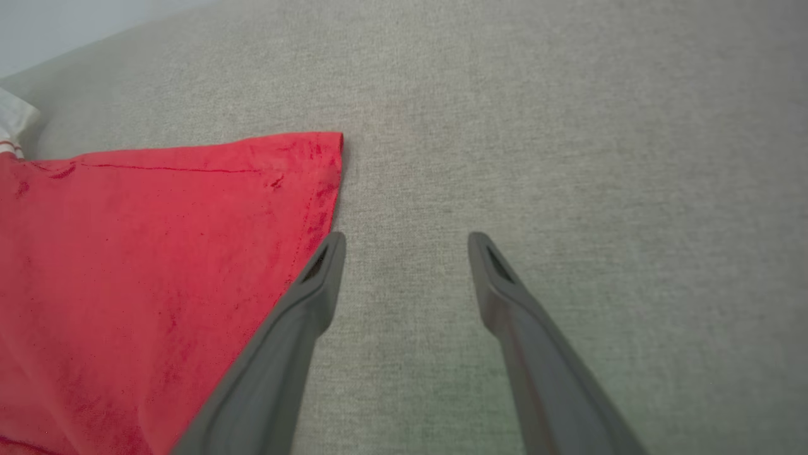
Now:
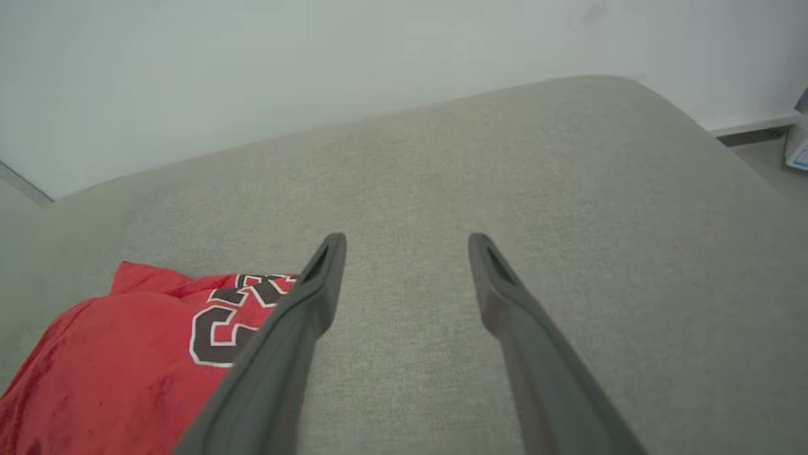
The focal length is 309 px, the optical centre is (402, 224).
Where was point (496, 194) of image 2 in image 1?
[527, 142]
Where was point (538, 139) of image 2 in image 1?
[614, 25]
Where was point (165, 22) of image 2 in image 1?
out of view
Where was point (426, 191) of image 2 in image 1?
[396, 128]
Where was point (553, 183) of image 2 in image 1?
[639, 126]
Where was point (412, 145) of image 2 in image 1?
[381, 27]
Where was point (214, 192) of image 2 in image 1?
[77, 112]
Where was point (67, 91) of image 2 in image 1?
out of view
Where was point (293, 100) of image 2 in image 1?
out of view
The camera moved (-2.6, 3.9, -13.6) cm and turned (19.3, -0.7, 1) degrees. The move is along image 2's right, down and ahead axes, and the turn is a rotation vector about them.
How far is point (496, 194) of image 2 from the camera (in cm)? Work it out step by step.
Match in image 1: (527, 142)
Lens distortion: small
Corrected for the turn = (527, 142) rotated by (-19.3, 0.7, -1) degrees = (527, 246)
Shift in y = 246 - 194 = 52 px
Pixels from centre = 246 - 224 = 22 px
Depth = (focal length * move down - pixels from centre * move ahead) / shift = (309 * 3.9 - 22 * (-13.6)) / 52 = (1205.1 - (-299.2)) / 52 = 1504.3 / 52 = 28.9 cm
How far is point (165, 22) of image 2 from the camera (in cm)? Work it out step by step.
Match in image 1: out of view, so can't triangulate
Depth ≈ 52.9 cm
